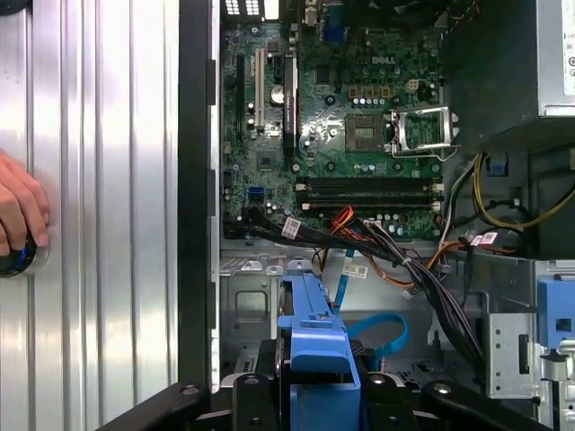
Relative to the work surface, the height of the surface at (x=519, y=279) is 14.0 cm.
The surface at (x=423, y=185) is 2.0 cm above the work surface.
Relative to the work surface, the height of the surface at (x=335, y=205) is 2.9 cm.
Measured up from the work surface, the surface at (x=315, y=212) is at 2.0 cm.
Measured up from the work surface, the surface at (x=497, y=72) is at 10.4 cm.
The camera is 41.0 cm above the work surface.
